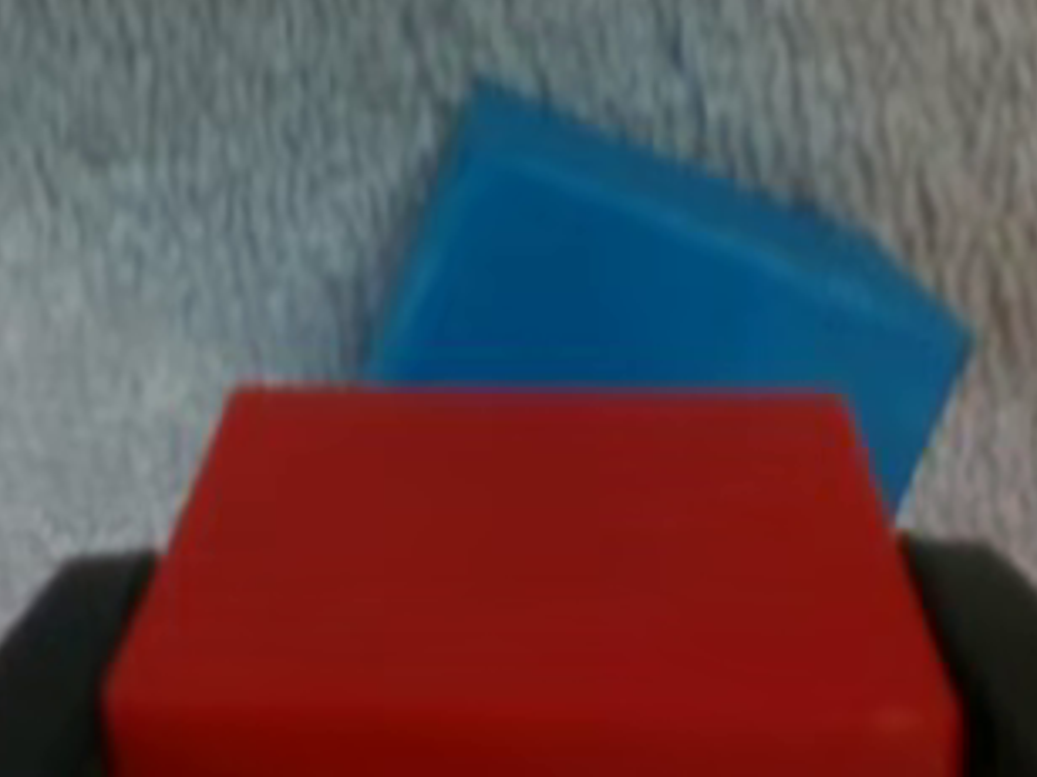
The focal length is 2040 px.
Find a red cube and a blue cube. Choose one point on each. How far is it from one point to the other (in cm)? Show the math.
Red cube: at (537, 627), depth ≈ 9.5 cm
Blue cube: at (654, 290), depth ≈ 15.1 cm
Gap across the image ≈ 1.6 cm
Depth gap = 15.1 − 9.5 = 5.6 cm
Distance = √(gap across the image² + depth gap²) = √(1.6² + 5.6²) = 5.8 cm
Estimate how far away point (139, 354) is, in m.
0.194
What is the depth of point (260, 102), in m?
0.187
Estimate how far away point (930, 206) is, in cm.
18.8
